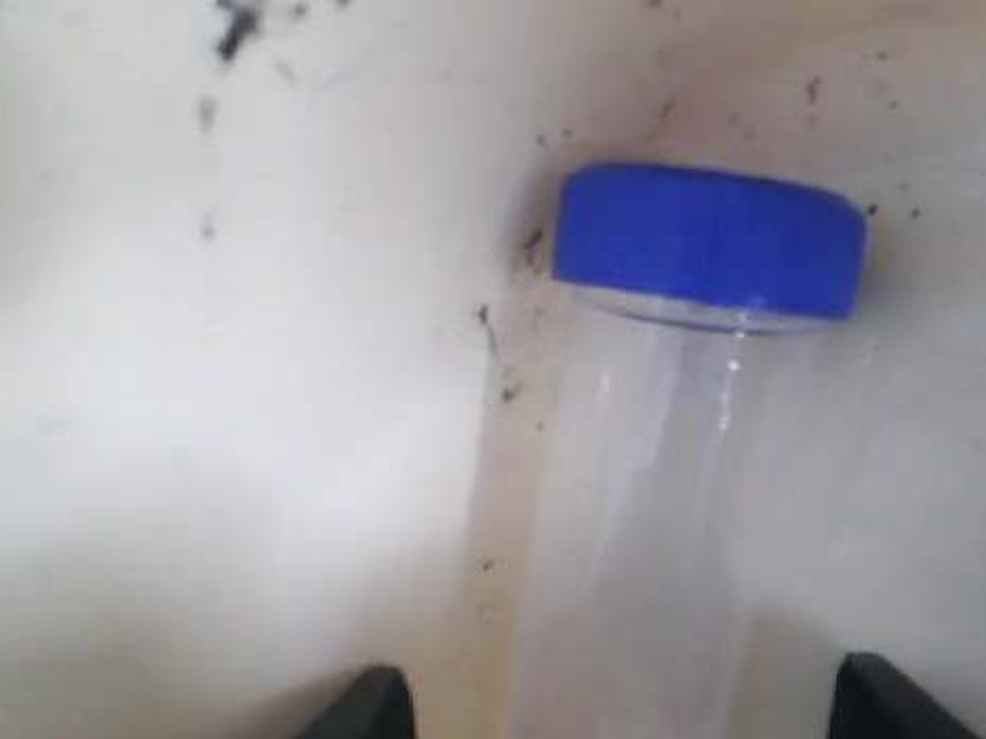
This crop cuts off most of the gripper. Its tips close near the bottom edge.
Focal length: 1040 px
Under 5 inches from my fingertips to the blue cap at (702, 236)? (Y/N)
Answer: Y
